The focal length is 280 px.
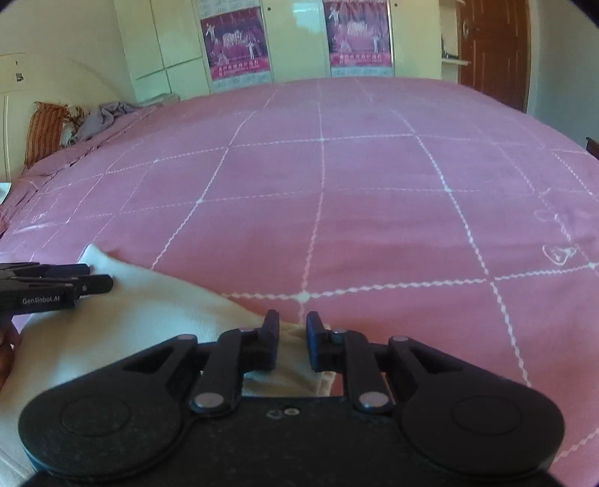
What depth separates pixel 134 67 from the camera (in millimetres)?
1363

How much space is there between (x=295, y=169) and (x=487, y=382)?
324 mm

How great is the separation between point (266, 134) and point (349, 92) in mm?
367

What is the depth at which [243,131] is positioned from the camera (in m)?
0.482

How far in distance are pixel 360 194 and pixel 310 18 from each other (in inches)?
63.20

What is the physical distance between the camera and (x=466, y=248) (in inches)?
8.20

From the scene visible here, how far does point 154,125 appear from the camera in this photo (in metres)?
0.744

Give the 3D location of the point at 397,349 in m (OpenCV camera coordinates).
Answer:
(0.034, 0.031, 0.083)

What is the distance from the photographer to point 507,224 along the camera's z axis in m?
0.222

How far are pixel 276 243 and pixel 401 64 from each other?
1.757m

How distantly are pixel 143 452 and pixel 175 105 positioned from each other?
1.311m

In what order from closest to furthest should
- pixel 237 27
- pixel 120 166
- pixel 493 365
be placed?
pixel 493 365, pixel 120 166, pixel 237 27

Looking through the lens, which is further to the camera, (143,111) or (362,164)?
(143,111)

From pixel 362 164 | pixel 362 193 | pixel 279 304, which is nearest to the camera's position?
pixel 279 304

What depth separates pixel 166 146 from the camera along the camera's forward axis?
1.669 ft

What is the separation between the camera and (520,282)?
0.170 metres

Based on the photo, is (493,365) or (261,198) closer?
(493,365)

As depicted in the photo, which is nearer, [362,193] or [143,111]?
[362,193]

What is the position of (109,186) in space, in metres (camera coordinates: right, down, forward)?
(-0.346, -0.129, 0.429)

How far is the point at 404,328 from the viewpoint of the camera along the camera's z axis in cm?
16.5

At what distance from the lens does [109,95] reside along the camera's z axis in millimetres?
1237

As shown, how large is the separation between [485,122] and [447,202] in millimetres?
365

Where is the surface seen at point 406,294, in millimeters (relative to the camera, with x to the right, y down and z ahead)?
(80, 28, 186)
